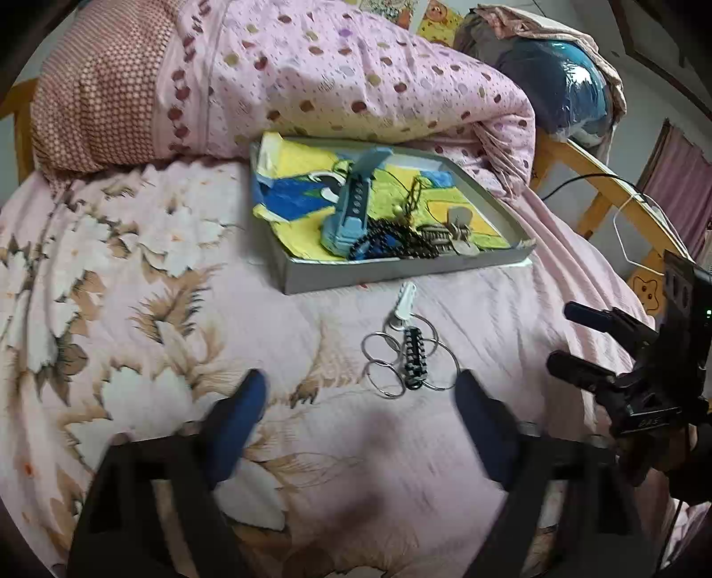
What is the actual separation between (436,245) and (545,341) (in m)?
0.159

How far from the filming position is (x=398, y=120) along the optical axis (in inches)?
12.59

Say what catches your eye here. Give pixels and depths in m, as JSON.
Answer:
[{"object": "grey tray", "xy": [401, 269], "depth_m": 0.226}]

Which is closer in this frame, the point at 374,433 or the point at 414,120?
the point at 374,433

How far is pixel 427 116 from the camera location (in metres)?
0.327

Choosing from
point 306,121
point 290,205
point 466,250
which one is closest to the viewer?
point 466,250

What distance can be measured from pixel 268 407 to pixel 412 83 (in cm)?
40.4

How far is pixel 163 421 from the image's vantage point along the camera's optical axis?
0.357 ft

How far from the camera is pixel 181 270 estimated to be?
17.9 cm

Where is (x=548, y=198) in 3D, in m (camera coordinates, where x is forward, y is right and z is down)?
(0.503, 0.457, -0.244)

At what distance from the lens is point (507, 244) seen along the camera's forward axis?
35.4 cm

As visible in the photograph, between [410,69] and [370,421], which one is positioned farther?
[410,69]

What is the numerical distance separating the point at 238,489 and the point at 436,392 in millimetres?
136

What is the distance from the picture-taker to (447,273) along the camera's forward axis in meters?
0.269

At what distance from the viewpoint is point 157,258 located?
176 mm

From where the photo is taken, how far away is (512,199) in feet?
1.544

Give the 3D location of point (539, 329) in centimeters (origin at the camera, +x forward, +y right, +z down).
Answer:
(25.1, 20.0, 3.2)

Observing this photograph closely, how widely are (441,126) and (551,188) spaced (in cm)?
36.4
